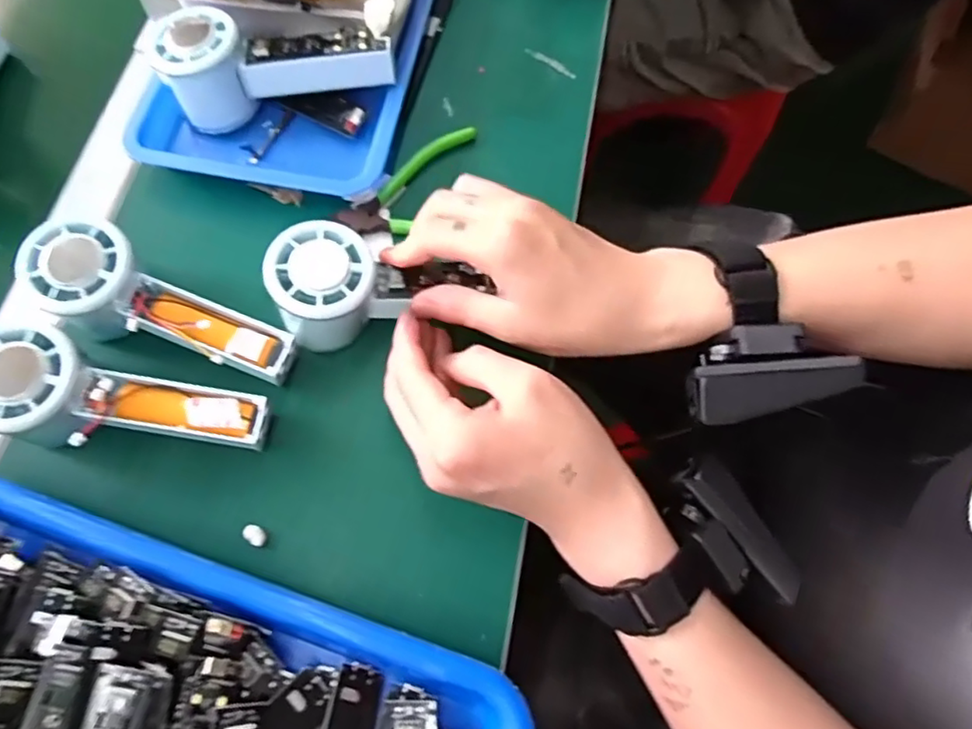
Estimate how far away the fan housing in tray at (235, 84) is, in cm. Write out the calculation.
Endpoints: (178, 106), (387, 40)
Actual span: about 14.4 cm
Apparent span = sqrt((387 - 178)^2 + (106 - 40)^2) = 219 px
Focal length: about 620 px
Distance from the camera = focal length * actual span / apparent span = 620 * 14.4 / 219 = 40.8 cm
